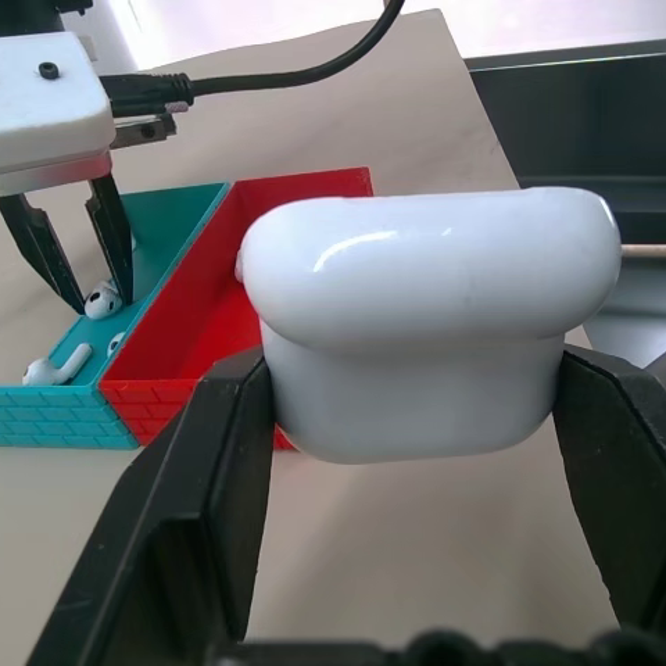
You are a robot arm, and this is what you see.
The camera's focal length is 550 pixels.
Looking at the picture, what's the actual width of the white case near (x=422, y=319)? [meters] Around 0.047 m, I'd say.
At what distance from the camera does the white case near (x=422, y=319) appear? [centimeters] About 7.2 cm.
